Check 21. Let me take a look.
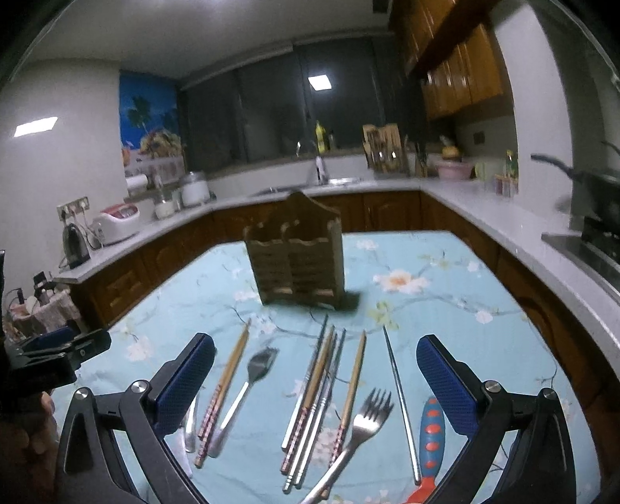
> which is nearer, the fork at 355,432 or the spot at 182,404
the spot at 182,404
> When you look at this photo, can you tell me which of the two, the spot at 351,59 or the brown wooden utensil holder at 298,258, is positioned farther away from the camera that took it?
the spot at 351,59
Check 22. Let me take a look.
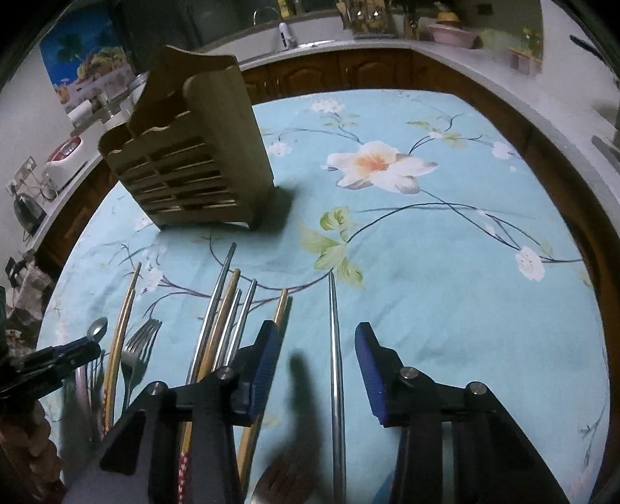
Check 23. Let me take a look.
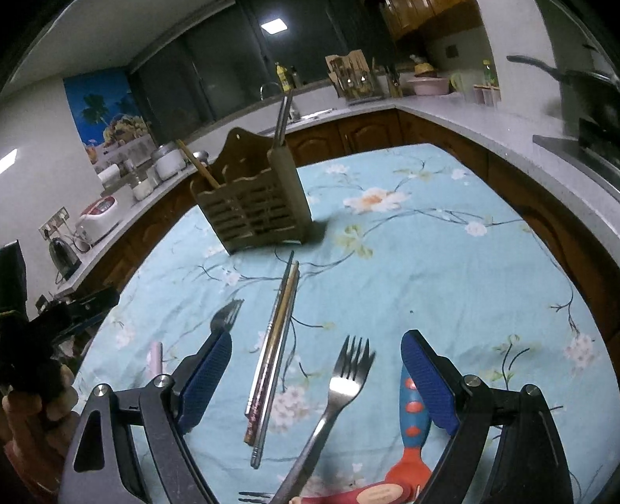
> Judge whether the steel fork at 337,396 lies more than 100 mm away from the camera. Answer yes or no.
yes
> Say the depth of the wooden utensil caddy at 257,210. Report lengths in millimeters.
346 mm
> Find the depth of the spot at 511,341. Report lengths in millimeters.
142 mm
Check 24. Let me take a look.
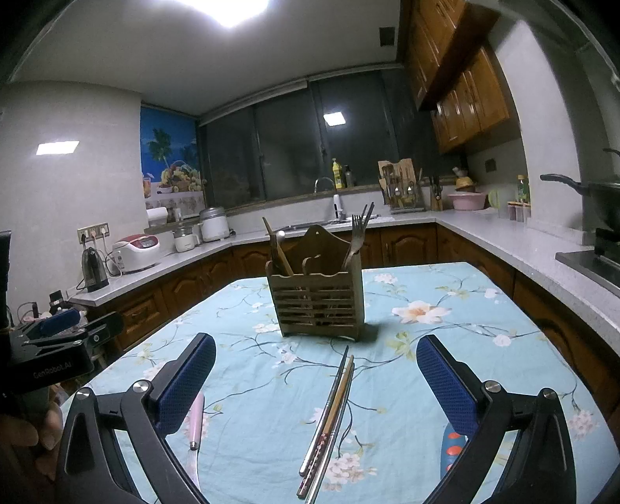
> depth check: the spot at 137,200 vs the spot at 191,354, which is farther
the spot at 137,200
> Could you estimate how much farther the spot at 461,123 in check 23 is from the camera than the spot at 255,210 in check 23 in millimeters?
149 mm
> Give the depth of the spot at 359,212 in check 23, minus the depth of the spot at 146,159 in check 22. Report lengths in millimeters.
209 mm
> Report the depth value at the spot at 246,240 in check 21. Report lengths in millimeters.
404 mm
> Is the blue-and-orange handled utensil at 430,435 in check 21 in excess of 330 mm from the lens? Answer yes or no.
no
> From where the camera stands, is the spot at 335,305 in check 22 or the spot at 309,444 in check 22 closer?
the spot at 309,444 in check 22
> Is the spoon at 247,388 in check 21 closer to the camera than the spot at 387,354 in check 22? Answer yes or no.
no
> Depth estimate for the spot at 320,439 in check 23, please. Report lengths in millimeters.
144 mm
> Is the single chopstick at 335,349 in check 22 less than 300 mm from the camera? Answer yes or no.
yes
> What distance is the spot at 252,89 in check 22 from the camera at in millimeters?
1101 mm
